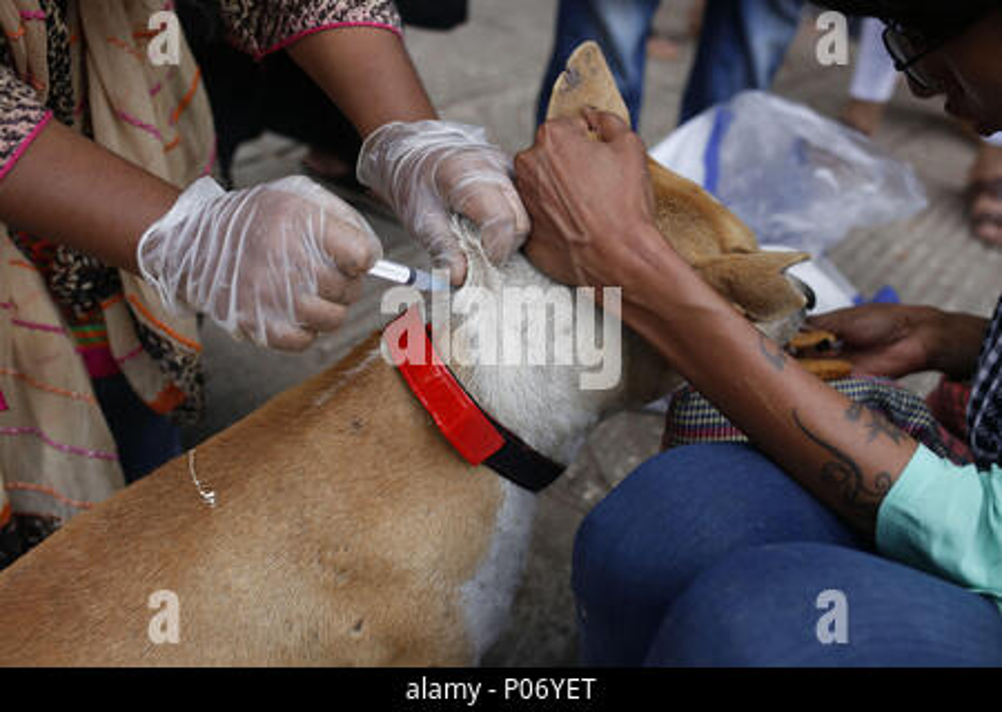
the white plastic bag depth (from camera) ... 1.366 m
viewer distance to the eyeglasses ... 0.655 m
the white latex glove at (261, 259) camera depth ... 0.633 m
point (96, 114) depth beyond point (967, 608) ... 0.156 m
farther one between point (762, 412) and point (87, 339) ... point (87, 339)
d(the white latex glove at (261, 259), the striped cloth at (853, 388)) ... 0.436 m
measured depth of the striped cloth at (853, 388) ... 0.759 m
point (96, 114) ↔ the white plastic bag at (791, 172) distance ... 0.914 m
